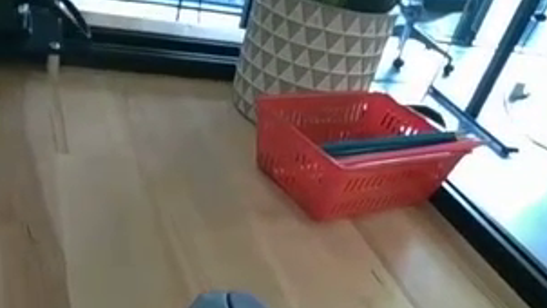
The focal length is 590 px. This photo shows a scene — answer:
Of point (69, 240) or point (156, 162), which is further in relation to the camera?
point (156, 162)

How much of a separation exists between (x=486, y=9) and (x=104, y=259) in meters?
3.963

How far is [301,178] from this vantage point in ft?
1.512

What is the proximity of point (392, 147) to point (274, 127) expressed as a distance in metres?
0.101

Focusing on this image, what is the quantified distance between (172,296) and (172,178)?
133 millimetres

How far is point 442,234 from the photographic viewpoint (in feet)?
1.613

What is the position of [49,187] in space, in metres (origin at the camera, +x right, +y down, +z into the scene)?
(-0.157, 0.023, 0.395)

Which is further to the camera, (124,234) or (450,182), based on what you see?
(450,182)

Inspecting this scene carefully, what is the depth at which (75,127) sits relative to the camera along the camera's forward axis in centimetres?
47.6

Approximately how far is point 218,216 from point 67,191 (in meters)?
0.109

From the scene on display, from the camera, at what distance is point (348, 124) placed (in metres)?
0.563

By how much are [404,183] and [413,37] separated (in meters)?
3.548

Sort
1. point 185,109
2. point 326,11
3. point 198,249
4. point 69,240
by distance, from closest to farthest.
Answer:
point 69,240 < point 198,249 < point 326,11 < point 185,109

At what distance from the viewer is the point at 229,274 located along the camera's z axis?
0.372m

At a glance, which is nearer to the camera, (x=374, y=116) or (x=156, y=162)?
(x=156, y=162)

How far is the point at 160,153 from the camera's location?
0.480 m

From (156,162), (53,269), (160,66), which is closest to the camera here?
(53,269)

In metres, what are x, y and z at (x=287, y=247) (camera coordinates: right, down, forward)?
(0.009, 0.066, 0.415)

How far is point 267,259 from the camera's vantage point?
0.396m

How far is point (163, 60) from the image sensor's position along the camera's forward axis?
62.0cm

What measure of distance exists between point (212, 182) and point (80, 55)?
0.728 ft

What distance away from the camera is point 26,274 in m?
0.315

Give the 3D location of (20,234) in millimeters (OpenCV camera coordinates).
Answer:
(-156, 49, 343)
